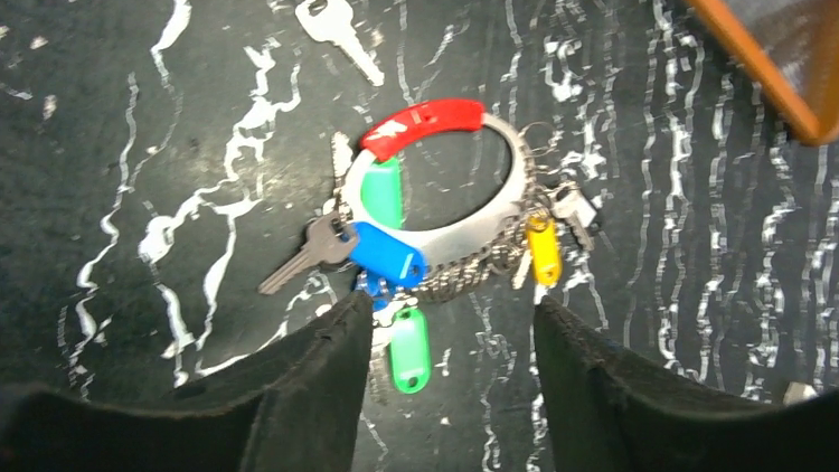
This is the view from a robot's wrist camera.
Operator: If a reach ended at the yellow key seen at (541, 226) instead of the blue key seen at (393, 262), which way must the arm go to fix it, right or left? Answer in JSON.
Robot: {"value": "left"}
Operator: If a robot misplaced the yellow key seen at (541, 226) onto the blue key seen at (393, 262)'s location, which direction in the image fixes it, left or right? Answer in JSON.
Robot: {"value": "right"}
